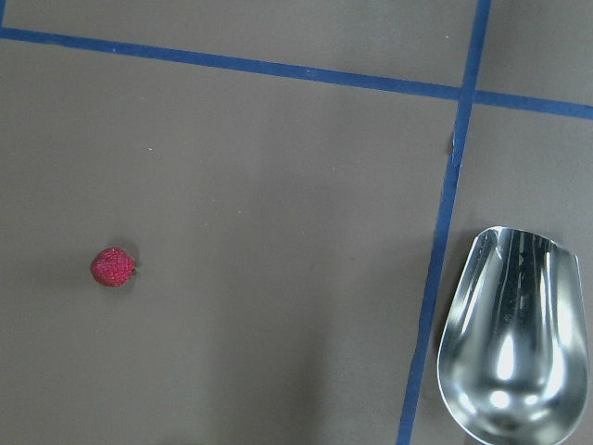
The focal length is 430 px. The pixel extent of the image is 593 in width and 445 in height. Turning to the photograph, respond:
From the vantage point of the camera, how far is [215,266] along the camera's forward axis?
34.6cm

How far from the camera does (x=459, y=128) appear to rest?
12.74 inches

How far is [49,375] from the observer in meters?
0.363

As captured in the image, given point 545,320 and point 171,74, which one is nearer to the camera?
point 545,320

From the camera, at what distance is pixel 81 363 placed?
0.360 metres

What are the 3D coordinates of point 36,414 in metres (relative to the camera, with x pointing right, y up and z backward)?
(-0.223, -0.166, -0.364)

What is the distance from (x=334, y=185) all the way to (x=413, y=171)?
6.1 cm

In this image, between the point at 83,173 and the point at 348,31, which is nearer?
the point at 348,31

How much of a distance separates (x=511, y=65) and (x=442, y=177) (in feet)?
0.320

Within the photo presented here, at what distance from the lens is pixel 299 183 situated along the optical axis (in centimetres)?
33.8

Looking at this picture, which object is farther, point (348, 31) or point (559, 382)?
point (348, 31)

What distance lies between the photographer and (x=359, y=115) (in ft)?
1.091

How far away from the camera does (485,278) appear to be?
0.310 meters

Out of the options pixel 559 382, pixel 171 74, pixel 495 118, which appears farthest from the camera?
pixel 171 74

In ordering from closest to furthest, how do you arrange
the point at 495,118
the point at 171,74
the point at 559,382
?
the point at 559,382 < the point at 495,118 < the point at 171,74

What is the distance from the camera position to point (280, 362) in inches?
13.37

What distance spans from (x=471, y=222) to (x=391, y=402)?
0.495ft

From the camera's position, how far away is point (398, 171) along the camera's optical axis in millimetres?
329

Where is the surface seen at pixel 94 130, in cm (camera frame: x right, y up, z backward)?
(-17.1, 7.6, -35.9)

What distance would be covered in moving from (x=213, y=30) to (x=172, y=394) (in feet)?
0.979

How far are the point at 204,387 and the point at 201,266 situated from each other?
98 mm

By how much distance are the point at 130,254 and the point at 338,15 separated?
255 mm

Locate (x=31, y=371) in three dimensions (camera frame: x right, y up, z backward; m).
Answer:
(-0.228, -0.128, -0.365)
